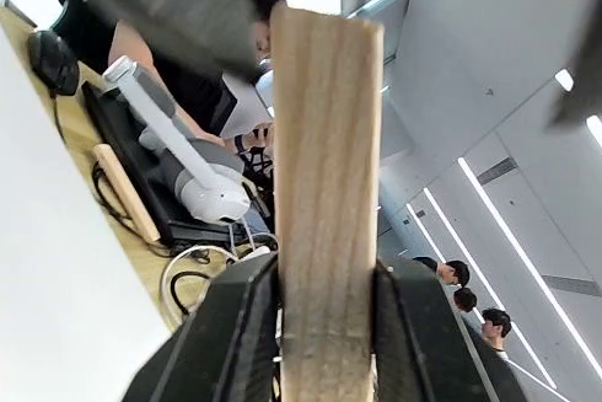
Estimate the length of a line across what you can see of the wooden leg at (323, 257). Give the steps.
Real span ~ 2.3 cm
Edge pixels: (279, 257), (375, 257)
Apparent span = 375 - 279 = 96 px
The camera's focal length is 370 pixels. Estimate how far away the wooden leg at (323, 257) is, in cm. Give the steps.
Depth = focal length * real span / apparent span = 370 * 2.3 / 96 = 8.9 cm
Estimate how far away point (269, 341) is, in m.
0.086
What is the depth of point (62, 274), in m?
0.307
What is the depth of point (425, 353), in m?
0.060
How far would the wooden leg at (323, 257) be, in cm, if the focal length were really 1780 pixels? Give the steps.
Depth = focal length * real span / apparent span = 1780 * 2.3 / 96 = 42.6 cm
